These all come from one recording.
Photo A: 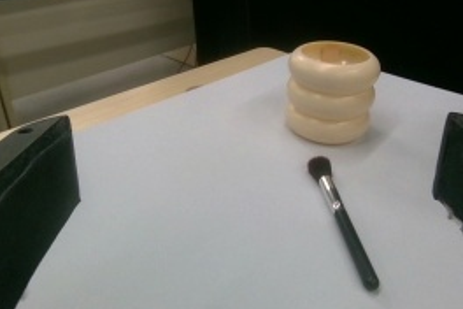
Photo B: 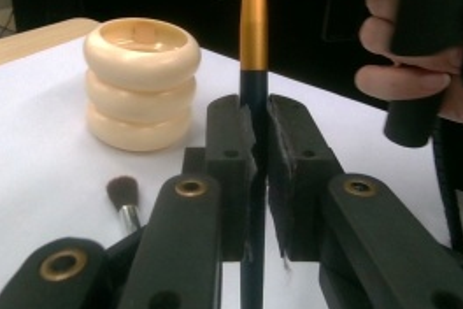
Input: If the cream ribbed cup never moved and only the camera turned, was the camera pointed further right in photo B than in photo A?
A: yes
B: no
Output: A
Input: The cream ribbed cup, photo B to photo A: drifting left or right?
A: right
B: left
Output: A
